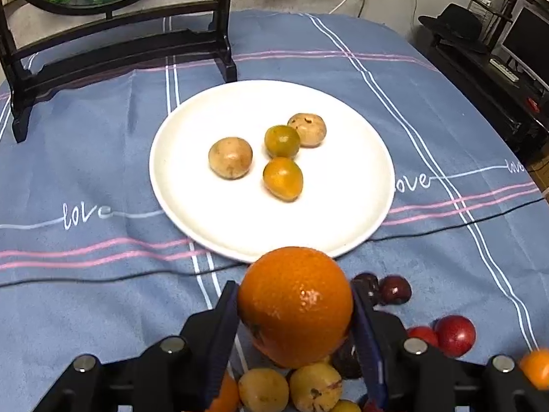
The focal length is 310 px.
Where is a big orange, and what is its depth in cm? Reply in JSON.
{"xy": [293, 294], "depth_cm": 9.4}
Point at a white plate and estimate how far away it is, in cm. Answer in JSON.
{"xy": [233, 218], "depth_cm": 28.4}
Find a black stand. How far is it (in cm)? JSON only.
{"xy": [78, 70], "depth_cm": 34.2}
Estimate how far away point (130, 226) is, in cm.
26.0
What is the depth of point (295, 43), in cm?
49.2
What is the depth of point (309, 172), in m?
0.33
